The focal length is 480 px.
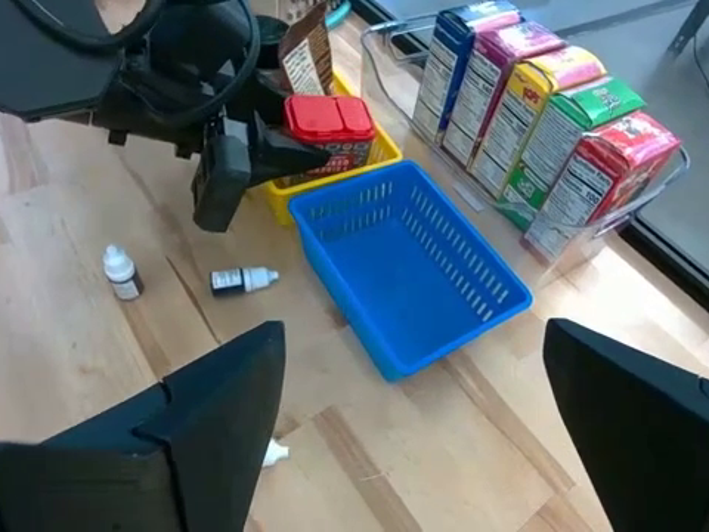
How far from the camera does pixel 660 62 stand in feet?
8.19

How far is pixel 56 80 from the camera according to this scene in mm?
216

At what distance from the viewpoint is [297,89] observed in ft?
1.27

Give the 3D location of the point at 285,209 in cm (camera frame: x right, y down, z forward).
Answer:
(-5.3, -4.5, 38.3)

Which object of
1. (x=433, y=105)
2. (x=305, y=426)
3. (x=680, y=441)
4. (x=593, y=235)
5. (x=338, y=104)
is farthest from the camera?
(x=433, y=105)

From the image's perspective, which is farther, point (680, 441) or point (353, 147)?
point (353, 147)

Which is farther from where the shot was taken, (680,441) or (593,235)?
(593,235)

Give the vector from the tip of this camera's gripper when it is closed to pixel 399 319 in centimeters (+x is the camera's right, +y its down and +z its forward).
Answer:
(1.7, 2.2, 25.4)

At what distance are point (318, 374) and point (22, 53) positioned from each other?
0.23m

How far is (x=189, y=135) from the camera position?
1.042 feet

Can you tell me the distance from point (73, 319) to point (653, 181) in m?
0.43

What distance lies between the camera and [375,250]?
15.67 inches

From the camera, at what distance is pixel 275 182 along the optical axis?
398mm

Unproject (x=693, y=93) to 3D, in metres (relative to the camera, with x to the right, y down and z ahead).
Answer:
(1.741, -0.884, 2.341)

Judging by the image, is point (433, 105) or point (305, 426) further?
point (433, 105)

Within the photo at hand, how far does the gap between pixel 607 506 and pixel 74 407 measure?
31.2cm

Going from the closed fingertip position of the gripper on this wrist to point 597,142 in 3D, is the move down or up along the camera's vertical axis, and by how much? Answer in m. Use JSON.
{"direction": "up", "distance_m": 0.103}

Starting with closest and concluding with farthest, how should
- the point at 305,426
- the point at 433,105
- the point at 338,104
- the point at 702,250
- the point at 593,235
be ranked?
the point at 305,426 → the point at 593,235 → the point at 338,104 → the point at 433,105 → the point at 702,250

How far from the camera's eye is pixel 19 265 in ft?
1.17

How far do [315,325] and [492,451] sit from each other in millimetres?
149

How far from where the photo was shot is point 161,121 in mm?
304

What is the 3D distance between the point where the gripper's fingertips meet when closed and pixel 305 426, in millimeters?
224

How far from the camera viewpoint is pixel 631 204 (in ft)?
1.07

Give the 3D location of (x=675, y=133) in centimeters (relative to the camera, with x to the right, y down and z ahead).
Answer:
(149.4, -61.4, 212.8)

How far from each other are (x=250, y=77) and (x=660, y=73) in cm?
282.8

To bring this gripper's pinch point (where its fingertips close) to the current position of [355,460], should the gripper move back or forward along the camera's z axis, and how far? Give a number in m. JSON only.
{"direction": "forward", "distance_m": 0.193}

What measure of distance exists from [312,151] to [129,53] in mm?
128
